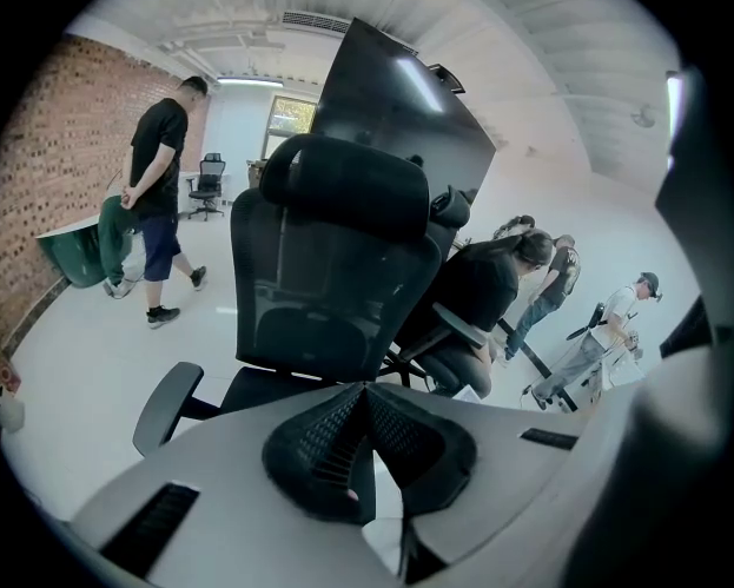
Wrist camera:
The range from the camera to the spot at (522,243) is 602 mm.
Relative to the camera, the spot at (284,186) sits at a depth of 190 mm.
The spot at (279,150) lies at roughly 169 mm from the camera.
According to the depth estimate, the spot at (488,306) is 648 mm from the camera.
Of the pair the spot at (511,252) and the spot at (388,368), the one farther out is the spot at (388,368).
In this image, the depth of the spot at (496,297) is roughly 621 mm.
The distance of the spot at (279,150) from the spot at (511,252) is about 849 mm.
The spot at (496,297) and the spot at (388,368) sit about 789 mm from each other.
